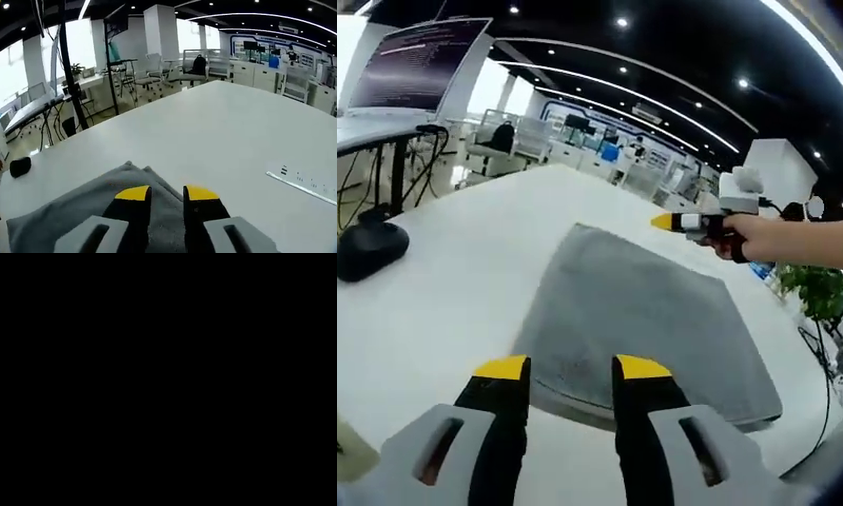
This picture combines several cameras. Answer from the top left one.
Can you tell how far the surface at (214,25) is from the camera, in cm?
Answer: The camera is 506.8 cm from the surface at (214,25).
For this photo, is the towel at (71,217) or the surface at (276,99) closer to the camera?
Answer: The closer one is the towel at (71,217).
What depth does the camera see the bench at (220,129) at, in cm?
Answer: 33.4 cm from the camera.
Where along the depth axis is the surface at (95,28), counting from the camera, in cm?
Answer: Depth: 315.8 cm.
How far do you reckon the surface at (232,103) is from the towel at (71,217), in cm?
Answer: That's roughly 55.6 cm.
Does the surface at (213,29) lie farther from the camera than the surface at (232,103)?
Answer: Yes.
Which lies at the greater depth: the surface at (128,172) or the surface at (200,22)?
Answer: the surface at (200,22)
How far is the surface at (200,22) located from the bench at (220,129), in cm?
Answer: I'd say 658.4 cm.
